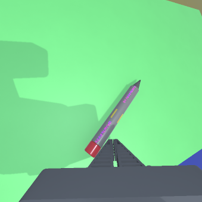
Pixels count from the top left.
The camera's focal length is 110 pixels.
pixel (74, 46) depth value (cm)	16
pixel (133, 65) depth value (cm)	19
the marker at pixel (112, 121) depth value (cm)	14
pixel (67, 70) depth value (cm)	15
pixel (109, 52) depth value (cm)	18
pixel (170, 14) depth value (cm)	26
